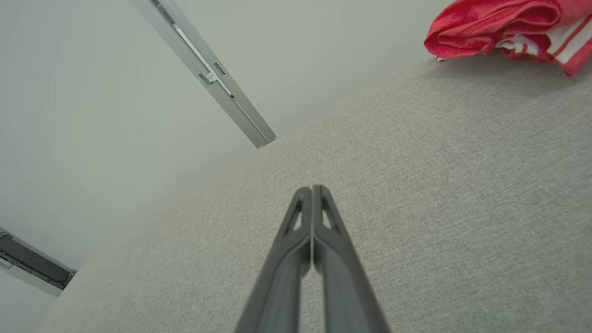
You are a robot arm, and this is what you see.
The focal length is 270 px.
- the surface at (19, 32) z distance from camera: 669mm.
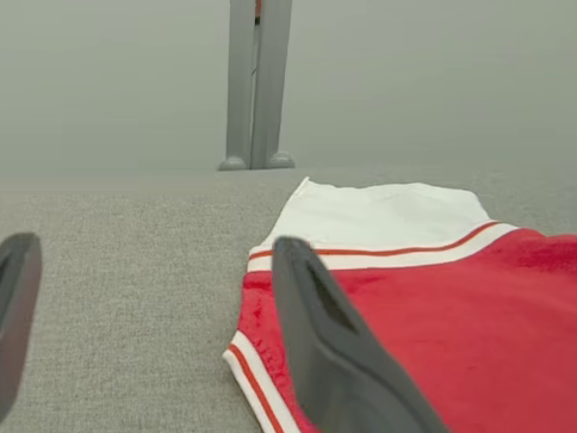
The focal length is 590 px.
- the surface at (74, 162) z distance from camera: 744mm.
